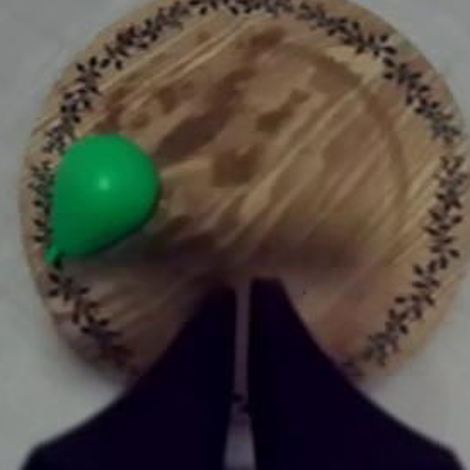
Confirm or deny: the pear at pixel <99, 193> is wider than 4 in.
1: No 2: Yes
1
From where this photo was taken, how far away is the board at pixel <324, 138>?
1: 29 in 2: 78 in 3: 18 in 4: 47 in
3
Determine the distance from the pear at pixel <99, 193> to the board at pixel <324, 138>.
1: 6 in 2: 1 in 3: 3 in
1
